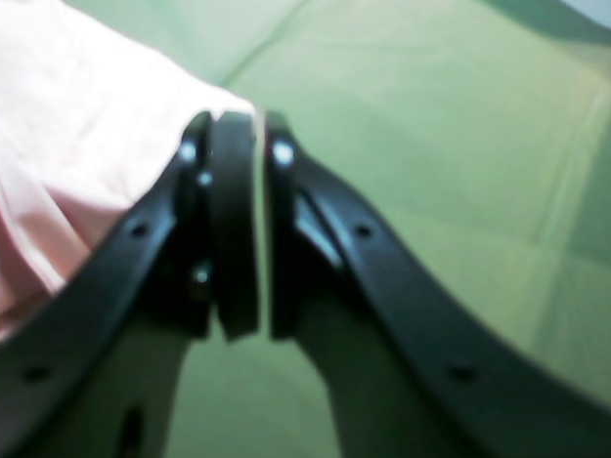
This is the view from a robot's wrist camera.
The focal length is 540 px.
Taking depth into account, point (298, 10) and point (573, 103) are 0.25 m apart.
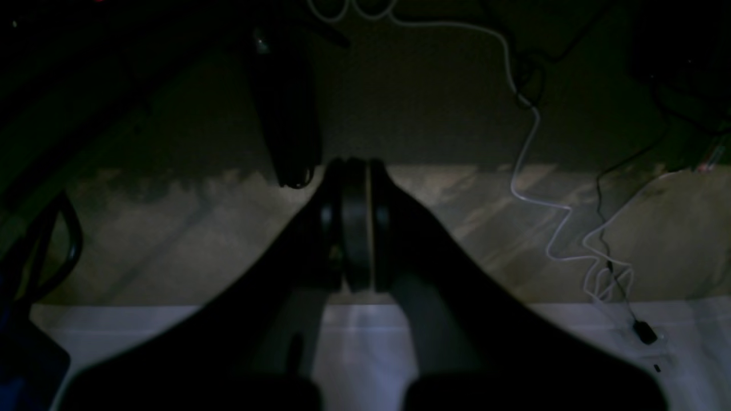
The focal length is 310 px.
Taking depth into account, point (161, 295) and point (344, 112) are 0.89 m apart.
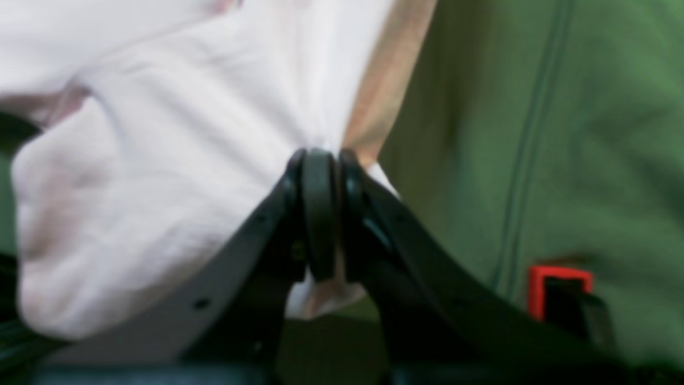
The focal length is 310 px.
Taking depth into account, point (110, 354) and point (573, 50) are 0.24 m apart.
